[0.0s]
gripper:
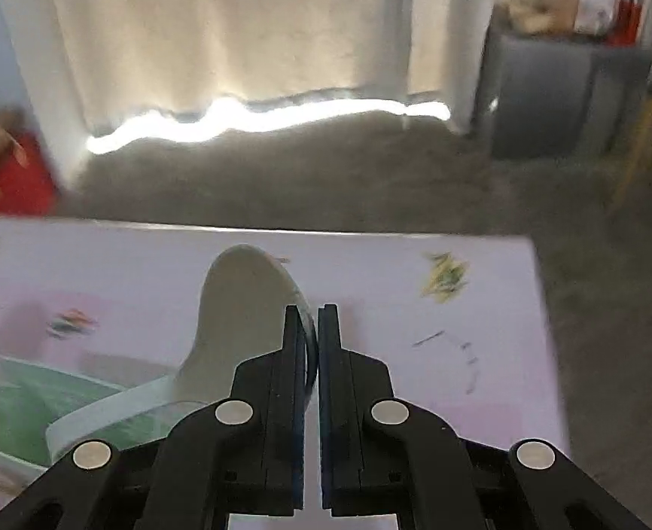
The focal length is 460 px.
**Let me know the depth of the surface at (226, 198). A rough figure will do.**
About 132 centimetres

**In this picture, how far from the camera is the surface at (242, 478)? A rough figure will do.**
About 7 centimetres

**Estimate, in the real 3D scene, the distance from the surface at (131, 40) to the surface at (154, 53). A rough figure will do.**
About 9 centimetres

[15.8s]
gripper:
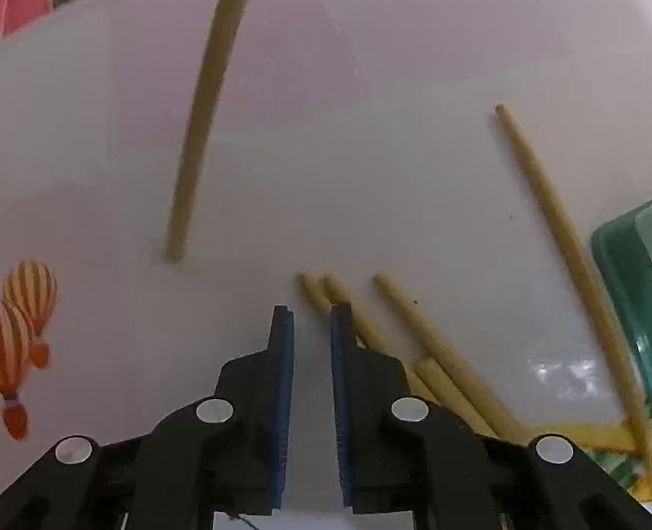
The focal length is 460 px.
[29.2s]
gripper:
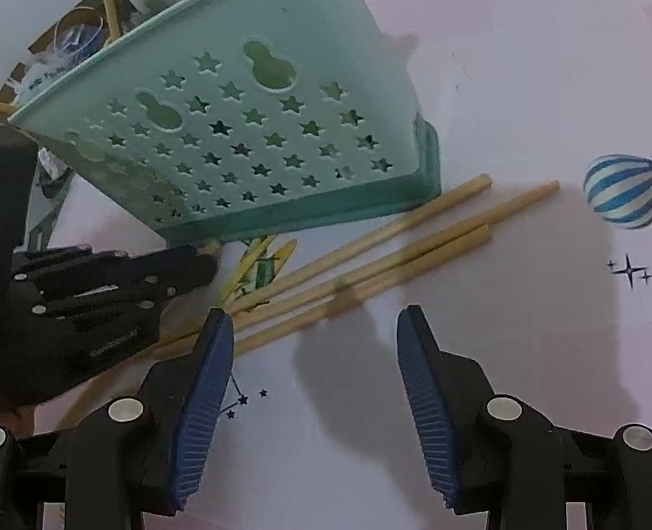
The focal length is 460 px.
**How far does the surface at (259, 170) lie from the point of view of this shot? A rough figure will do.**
About 22 centimetres

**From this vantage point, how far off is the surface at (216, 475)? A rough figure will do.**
About 21 centimetres

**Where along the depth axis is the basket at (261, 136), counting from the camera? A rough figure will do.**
About 20 centimetres

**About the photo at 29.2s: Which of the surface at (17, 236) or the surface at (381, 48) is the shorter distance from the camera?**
The surface at (17, 236)

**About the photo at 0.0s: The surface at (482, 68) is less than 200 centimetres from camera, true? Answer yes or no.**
Yes

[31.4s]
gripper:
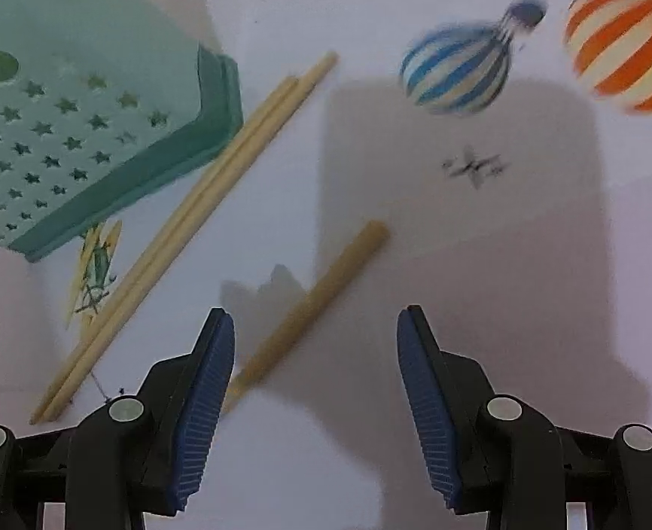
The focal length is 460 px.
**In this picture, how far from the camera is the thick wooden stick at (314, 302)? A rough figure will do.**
About 16 centimetres

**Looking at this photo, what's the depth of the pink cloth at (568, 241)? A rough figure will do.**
About 12 centimetres

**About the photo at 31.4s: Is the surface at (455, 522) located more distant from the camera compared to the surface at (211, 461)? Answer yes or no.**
No

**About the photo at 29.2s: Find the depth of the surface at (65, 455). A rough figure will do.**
About 7 centimetres

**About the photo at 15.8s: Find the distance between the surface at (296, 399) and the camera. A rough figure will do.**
About 15 centimetres

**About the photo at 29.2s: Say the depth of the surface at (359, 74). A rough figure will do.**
About 16 centimetres

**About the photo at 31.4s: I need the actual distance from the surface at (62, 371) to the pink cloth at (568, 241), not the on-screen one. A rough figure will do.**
About 24 centimetres

